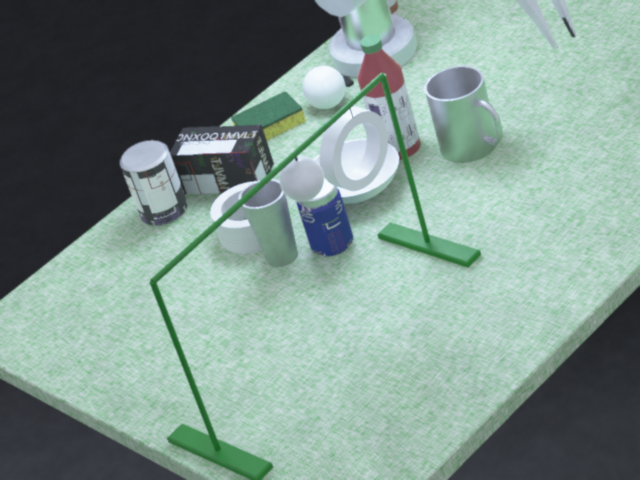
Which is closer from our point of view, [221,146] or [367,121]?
[367,121]

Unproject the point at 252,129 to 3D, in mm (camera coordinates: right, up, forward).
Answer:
(-101, 165, 2799)

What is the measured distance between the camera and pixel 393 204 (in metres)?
2.693

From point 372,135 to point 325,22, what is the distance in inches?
91.93

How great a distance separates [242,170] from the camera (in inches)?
109.43

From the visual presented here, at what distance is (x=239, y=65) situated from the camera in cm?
469.3

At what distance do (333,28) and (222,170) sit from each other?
6.515 ft

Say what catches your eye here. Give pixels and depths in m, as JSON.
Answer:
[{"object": "cup", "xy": [271, 223], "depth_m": 2.588}, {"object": "ball", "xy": [324, 87], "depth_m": 2.886}]

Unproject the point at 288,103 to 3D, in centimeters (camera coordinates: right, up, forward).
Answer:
(-4.9, 21.3, 291.7)

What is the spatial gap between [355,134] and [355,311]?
1.377ft

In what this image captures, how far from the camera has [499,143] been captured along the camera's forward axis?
108.12 inches

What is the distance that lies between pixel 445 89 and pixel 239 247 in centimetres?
38.3

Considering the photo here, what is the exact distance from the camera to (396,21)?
301.8cm

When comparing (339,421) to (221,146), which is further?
(221,146)

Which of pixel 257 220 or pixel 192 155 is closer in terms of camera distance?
pixel 257 220

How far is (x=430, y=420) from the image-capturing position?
2.323 meters

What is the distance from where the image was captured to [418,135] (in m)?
2.782

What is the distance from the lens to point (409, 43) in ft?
9.744
